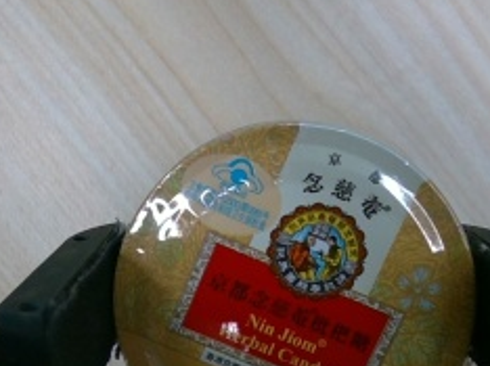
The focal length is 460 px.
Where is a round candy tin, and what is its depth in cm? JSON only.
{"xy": [294, 302], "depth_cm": 7.6}
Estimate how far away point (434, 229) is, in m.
0.075
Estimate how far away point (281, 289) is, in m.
0.076
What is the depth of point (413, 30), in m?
0.131
